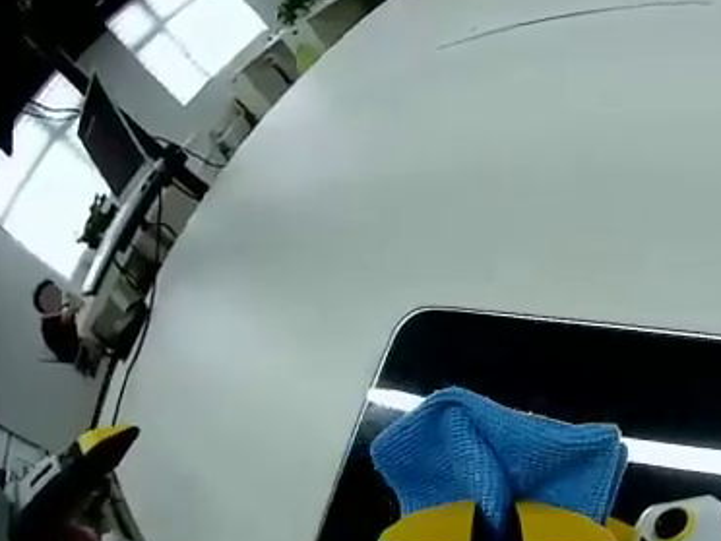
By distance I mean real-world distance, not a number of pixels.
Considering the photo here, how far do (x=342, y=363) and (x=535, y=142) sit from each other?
17.9 centimetres

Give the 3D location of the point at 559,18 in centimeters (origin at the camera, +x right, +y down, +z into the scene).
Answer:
(18.5, -27.9, 33.8)

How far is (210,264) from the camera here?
0.47 m

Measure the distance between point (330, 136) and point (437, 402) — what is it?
39.2 cm

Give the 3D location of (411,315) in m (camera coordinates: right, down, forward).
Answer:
(0.026, 0.022, 0.202)

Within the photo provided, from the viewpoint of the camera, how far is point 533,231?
192mm

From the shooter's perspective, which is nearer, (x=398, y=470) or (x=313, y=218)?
(x=398, y=470)

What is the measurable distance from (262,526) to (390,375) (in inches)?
4.78

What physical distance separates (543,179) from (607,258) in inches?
2.79

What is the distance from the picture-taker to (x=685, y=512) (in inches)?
2.88

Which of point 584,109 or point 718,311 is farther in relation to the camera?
point 584,109

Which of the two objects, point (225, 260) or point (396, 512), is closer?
point (396, 512)

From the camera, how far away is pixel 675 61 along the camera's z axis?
20.1 centimetres

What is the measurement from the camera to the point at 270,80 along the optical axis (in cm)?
440.7

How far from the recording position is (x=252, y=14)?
168.71 inches

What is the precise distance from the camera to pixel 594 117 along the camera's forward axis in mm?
215

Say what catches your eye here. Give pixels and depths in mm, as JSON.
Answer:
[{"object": "round white table", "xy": [607, 142], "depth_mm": 195}, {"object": "blue cleaning cloth", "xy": [501, 452], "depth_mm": 103}]

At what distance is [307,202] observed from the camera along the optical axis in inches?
15.04
